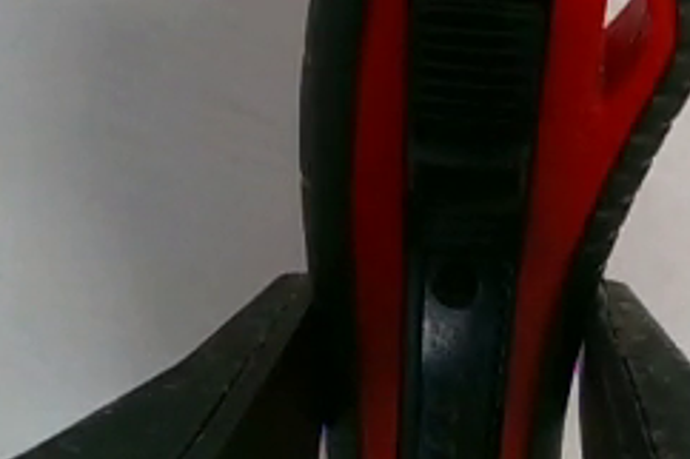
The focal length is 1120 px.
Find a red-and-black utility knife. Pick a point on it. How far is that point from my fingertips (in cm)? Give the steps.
Where the fingertips would meet: pixel (454, 305), depth ≈ 14.9 cm
Red-and-black utility knife: pixel (488, 118), depth ≈ 11.2 cm
Ahead = object depth - fingertip depth = 11.2 - 14.9 = -3.7 cm
Right of the fingertips ≈ 0.5 cm
Down from the fingertips ≈ -2.3 cm
Distance = √(ahead² + right² + down²) = √((-3.7)² + 0.5² + (-2.3)²) = 4.4 cm
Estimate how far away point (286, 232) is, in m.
0.19
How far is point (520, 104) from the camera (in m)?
0.11
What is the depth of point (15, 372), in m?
0.20
